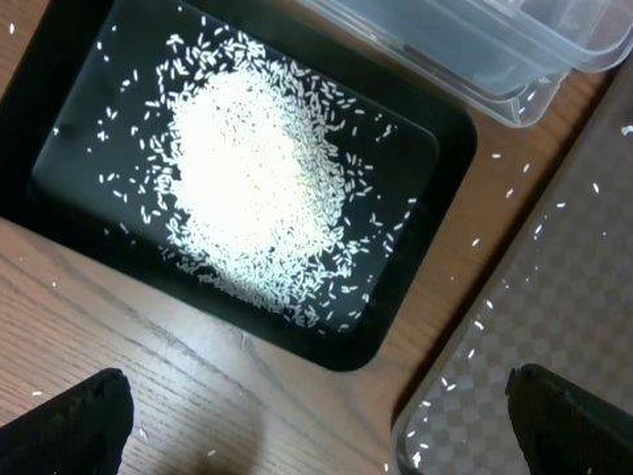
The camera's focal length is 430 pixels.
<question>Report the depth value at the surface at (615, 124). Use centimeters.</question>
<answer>31.7 cm</answer>
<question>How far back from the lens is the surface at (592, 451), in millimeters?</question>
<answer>65 mm</answer>
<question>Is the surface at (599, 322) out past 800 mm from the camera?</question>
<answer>no</answer>
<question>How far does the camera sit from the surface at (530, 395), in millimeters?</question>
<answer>83 mm</answer>
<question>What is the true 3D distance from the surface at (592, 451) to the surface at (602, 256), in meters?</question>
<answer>0.308 m</answer>
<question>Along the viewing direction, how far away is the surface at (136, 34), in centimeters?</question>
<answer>28.9 cm</answer>
